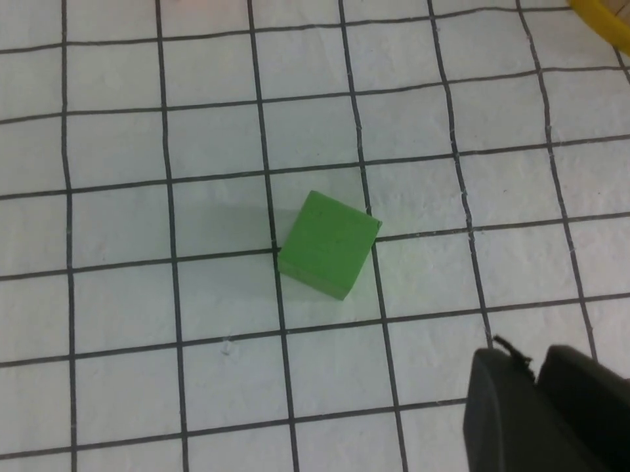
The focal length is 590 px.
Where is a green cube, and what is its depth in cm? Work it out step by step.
Pixel: (331, 240)
Edges: (308, 285), (346, 206)
Size in the image = sqrt((346 - 308)^2 + (285 - 206)^2) = 88 px
Real size: about 4.0 cm
Depth = focal length * real size / size in the image = 590 * 4.0 / 88 = 26.8 cm
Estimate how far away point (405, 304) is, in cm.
28.3
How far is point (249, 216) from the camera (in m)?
0.290
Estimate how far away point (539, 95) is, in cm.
31.7
